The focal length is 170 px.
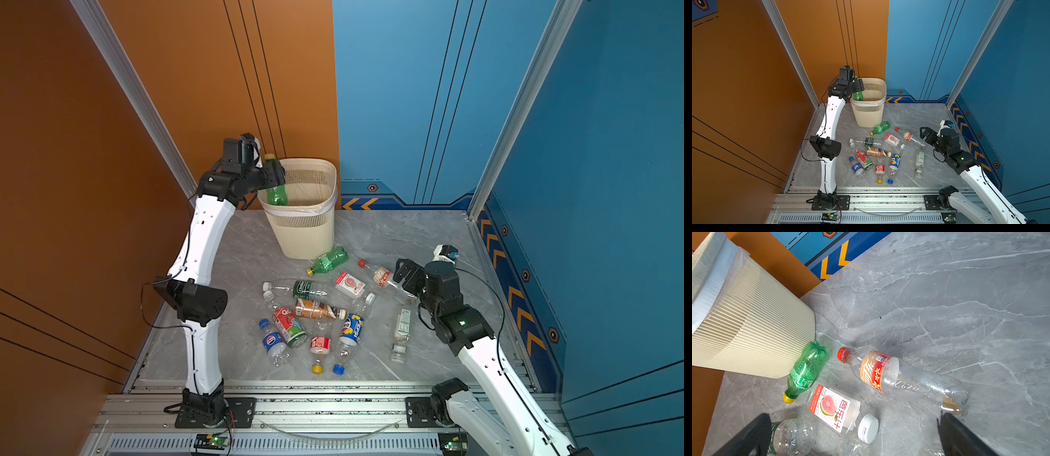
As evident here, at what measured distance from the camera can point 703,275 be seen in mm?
247

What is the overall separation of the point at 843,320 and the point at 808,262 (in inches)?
9.44

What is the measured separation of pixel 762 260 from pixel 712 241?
0.753 feet

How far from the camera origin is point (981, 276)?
32.9 centimetres

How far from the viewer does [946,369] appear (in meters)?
0.31

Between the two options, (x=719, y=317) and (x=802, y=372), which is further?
(x=802, y=372)

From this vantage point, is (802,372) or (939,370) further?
(802,372)

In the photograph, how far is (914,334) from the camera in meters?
0.35

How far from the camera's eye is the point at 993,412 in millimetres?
265

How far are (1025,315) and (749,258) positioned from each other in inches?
20.98

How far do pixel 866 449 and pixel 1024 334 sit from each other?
306 mm

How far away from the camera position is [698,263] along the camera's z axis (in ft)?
0.80

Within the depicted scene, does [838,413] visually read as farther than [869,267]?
No

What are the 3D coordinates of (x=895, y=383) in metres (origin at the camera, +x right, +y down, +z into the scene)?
(0.038, 0.057, 0.289)

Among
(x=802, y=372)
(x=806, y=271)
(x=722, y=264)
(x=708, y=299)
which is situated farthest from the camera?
(x=806, y=271)

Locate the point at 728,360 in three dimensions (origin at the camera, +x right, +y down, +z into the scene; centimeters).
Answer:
(-31.0, 3.4, 35.2)

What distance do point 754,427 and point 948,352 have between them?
0.30m

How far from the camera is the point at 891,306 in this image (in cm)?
40.3

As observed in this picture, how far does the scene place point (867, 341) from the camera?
0.40 m

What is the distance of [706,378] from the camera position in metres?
0.70

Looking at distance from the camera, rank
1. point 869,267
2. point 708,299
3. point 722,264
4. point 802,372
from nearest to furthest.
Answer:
point 708,299 < point 722,264 < point 802,372 < point 869,267

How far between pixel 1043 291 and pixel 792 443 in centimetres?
49.0

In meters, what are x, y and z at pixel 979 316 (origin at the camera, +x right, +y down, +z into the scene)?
(0.183, -0.046, 0.310)
